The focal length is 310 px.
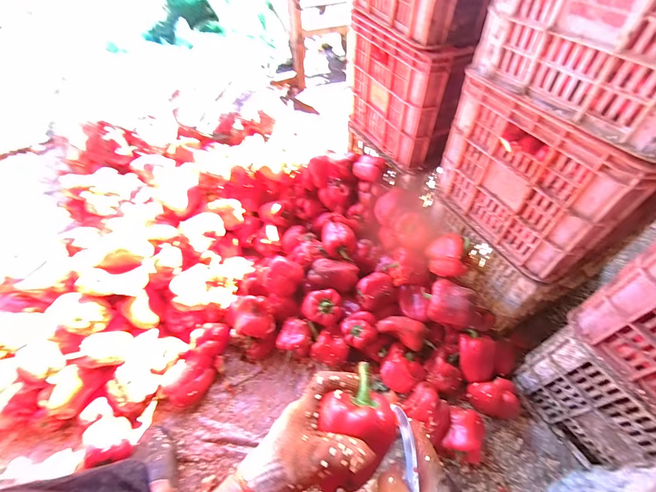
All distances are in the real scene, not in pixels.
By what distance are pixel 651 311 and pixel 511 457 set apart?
463 mm

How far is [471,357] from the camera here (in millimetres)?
732

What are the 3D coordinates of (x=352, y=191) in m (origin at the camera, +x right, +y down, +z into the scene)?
(0.080, -0.176, 1.006)

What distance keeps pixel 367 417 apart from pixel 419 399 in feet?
1.42

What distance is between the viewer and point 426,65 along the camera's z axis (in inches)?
25.40

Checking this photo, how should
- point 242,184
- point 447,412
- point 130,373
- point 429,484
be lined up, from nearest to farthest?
point 429,484, point 447,412, point 130,373, point 242,184

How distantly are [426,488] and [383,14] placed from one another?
2.733 ft

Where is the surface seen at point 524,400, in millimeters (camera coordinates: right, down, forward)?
(465, 366, 744)

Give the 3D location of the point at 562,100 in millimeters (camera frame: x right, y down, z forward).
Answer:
(348, -216, 467)

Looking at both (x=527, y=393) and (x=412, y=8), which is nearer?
(x=412, y=8)

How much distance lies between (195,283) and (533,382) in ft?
2.83

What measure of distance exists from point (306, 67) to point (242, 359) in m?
1.78

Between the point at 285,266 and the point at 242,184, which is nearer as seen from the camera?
the point at 285,266

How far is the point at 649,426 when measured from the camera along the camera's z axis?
0.52 m

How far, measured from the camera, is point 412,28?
24.94 inches

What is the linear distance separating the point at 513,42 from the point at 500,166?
0.20 m

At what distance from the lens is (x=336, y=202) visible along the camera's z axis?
97.1 centimetres

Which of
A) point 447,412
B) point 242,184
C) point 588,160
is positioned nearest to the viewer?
point 588,160

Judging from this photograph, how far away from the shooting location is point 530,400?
2.422 feet

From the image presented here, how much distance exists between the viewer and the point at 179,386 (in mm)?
757

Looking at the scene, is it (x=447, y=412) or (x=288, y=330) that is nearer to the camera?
(x=447, y=412)

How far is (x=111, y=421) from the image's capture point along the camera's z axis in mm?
739

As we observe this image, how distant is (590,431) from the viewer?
2.067 feet
